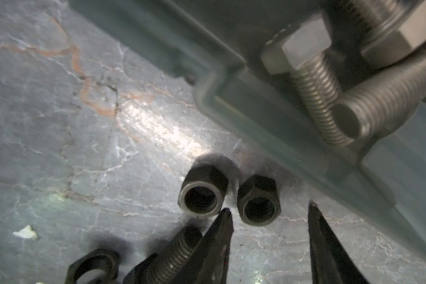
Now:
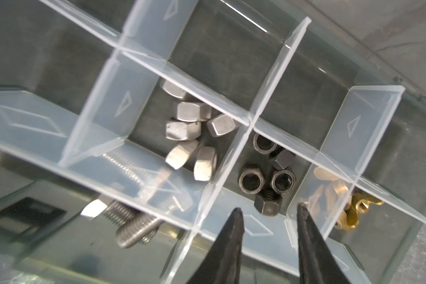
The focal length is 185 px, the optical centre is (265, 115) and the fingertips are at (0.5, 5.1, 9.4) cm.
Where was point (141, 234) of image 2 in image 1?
[395, 110]
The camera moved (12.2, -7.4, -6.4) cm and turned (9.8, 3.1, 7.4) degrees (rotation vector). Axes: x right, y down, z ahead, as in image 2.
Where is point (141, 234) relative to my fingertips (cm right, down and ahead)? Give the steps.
Same point in image 1: (395, 110)
Lens distortion: small
With the camera's turn undone = (395, 110) rotated by (-9.8, -3.1, -7.4) degrees = (381, 126)
Parallax in x = 381 - 141 = 240 px
Pixels from centre = 381 - 265 = 116 px
Depth = (focal length · move right - pixels from centre · move ahead) / parallax = (185 · 12.2 - 116 · (-6.4)) / 240 = (2257 - (-742.4)) / 240 = 2999.4 / 240 = 12.5 cm
Right of the camera ≈ -8.4 cm
Down from the camera ≈ 7.5 cm
Offset = (right, down, depth) - fingertips = (-8.4, 7.5, 12.5) - (0.5, 5.1, 9.4) = (-8.9, 2.4, 3.1) cm
Would the fingertips close on that exact spot? no
